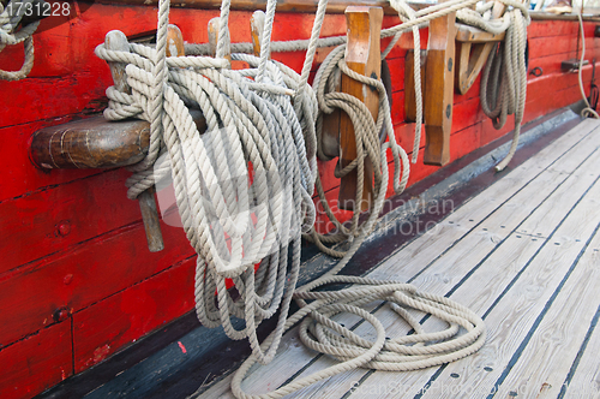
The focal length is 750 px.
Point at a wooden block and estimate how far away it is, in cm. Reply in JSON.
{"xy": [367, 66], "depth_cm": 181.8}
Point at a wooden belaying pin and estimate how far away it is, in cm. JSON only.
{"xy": [145, 196], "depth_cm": 133.3}
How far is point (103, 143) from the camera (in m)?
1.212
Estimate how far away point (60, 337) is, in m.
1.405
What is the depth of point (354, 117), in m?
1.787
